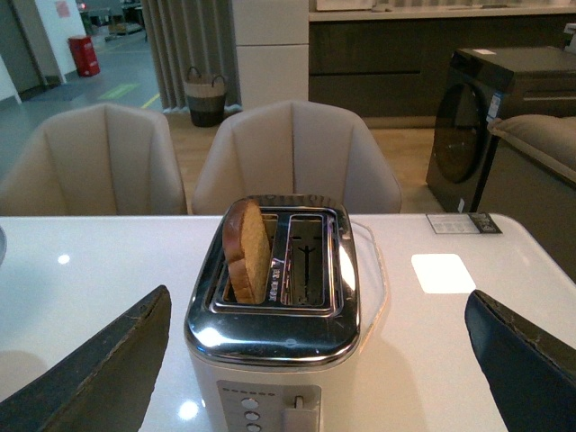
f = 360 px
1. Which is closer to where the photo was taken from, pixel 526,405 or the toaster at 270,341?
Pixel 526,405, I think.
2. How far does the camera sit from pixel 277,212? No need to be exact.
I'd estimate 438 mm.
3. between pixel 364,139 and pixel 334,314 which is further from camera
Pixel 364,139, by depth.
